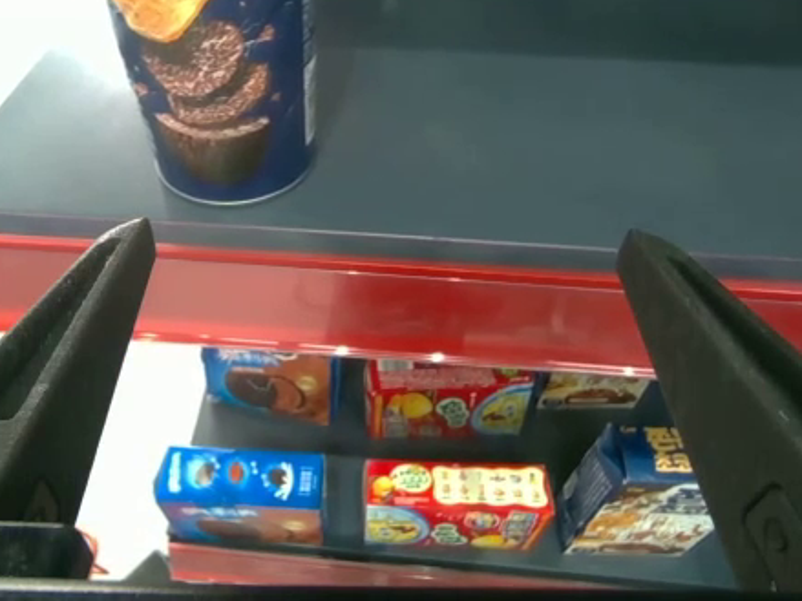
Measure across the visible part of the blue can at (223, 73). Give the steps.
Actual span ≈ 6.0 cm
Opposite edges: (128, 73), (309, 73)
Apparent span = 309 - 128 = 181 px
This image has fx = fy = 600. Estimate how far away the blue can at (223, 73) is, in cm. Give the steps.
Distance from the camera = focal length * actual span / apparent span = 600 * 6.0 / 181 = 19.9 cm
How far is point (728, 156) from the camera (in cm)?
24.3
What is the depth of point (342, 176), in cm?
23.3
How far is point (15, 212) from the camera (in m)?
0.220
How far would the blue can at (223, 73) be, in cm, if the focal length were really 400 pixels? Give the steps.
Distance from the camera = focal length * actual span / apparent span = 400 * 6.0 / 181 = 13.3 cm
